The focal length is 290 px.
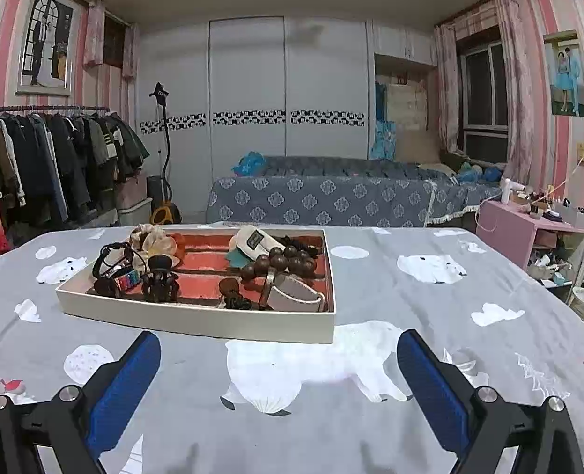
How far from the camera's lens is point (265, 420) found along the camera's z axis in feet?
0.56

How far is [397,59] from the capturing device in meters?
3.01

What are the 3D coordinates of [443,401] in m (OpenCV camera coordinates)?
(0.045, 0.047, 0.066)

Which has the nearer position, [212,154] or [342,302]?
[342,302]

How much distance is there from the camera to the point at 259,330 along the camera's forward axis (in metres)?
0.25

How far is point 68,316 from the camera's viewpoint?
0.880 ft

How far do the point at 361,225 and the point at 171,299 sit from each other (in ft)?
4.56

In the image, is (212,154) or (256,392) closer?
(256,392)

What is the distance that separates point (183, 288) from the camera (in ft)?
1.15

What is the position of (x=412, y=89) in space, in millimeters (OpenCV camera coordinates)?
(1602, -1962, 3230)

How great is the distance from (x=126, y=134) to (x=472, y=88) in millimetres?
3793

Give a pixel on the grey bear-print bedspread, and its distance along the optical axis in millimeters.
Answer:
[370,470], 128 millimeters

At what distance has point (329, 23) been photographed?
2850 mm

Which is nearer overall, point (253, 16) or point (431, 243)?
point (431, 243)

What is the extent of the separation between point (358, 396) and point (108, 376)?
182 mm

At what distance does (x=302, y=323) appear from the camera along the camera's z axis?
9.77 inches

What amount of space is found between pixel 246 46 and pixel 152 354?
12.267 feet

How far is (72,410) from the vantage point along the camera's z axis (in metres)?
0.05

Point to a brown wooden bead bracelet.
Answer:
(281, 262)

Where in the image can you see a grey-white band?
(292, 296)

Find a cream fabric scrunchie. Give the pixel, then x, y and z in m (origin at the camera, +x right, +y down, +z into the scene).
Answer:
(151, 240), at (-0.197, 0.003, 0.376)
